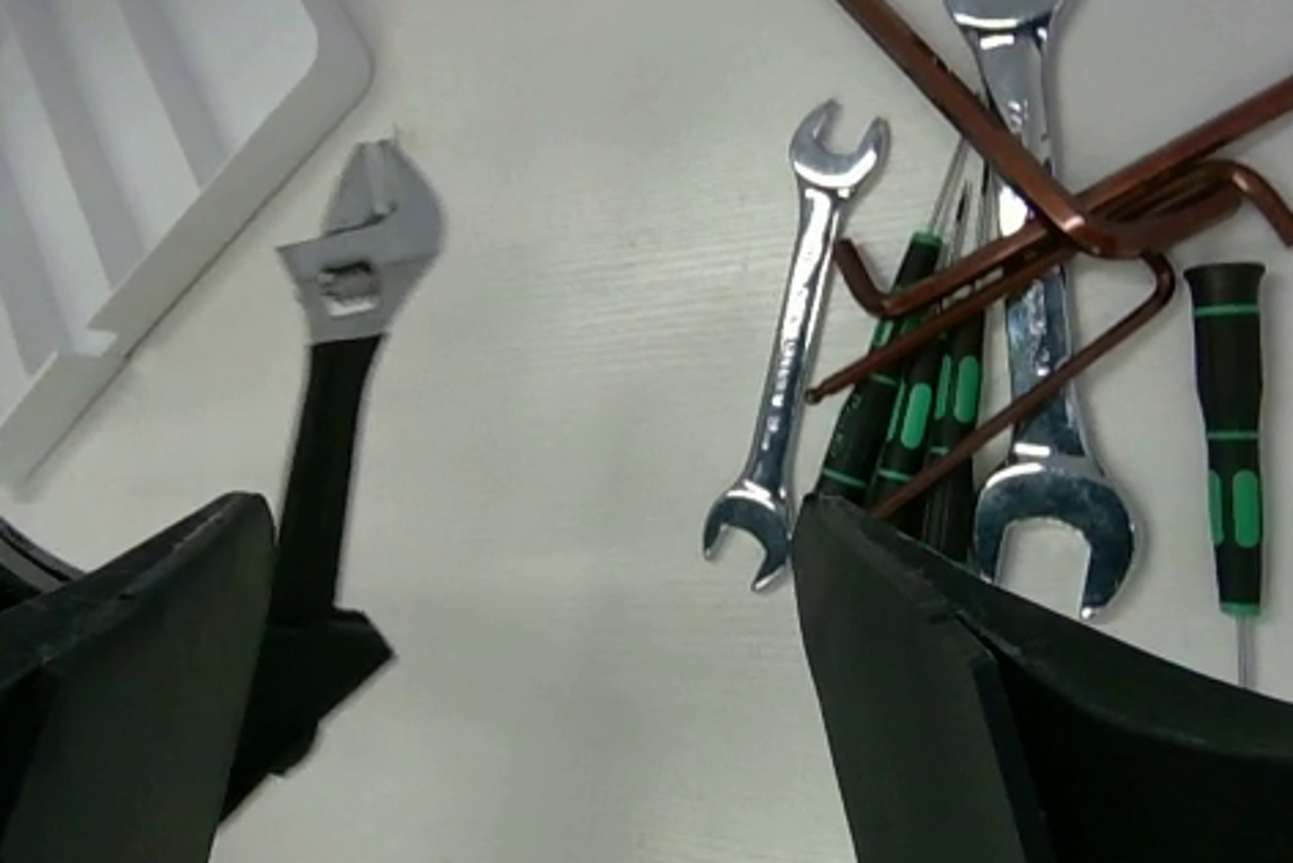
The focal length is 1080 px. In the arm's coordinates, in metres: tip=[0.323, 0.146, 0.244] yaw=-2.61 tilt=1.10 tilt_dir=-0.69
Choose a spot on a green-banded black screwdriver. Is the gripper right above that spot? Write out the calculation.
Green-banded black screwdriver: at (1228, 289)
Spot straight below the gripper: (947, 514)
Offset right in the picture ~ 0.079 m
Offset up in the picture ~ 0.060 m
Picture right, in the arm's axes = (cos(yaw), sin(yaw)) = (cos(-2.61), sin(-2.61)) = (-0.862, -0.507)
Picture up, in the arm's axes = (-sin(yaw), cos(yaw)) = (0.507, -0.862)
Move = offset right * picture right + offset up * picture up = 0.079 * (-0.862, -0.507) + 0.060 * (0.507, -0.862) = (-0.038, -0.092) m
Goal = tip + move = (0.323, 0.146) + (-0.038, -0.092) = (0.285, 0.054) m
Distance to move = sqrt((-0.038)**2 + (-0.092)**2) = 0.100 m
Lined up (within 0.02 m)? 0.100 >= 0.02, so no
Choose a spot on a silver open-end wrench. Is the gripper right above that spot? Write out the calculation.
Silver open-end wrench: at (751, 508)
Spot straight below the gripper: (947, 514)
Offset right in the picture ~ -0.068 m
Offset up in the picture ~ 0.002 m
Picture right, in the arm's axes = (cos(yaw), sin(yaw)) = (cos(-2.61), sin(-2.61)) = (-0.862, -0.507)
Picture up, in the arm's axes = (-sin(yaw), cos(yaw)) = (0.507, -0.862)
Move = offset right * picture right + offset up * picture up = -0.068 * (-0.862, -0.507) + 0.002 * (0.507, -0.862) = (0.060, 0.033) m
Goal = tip + move = (0.323, 0.146) + (0.060, 0.033) = (0.383, 0.179) m
Distance to move = sqrt(0.060**2 + 0.033**2) = 0.068 m
Lined up (within 0.02 m)? 0.068 >= 0.02, so no
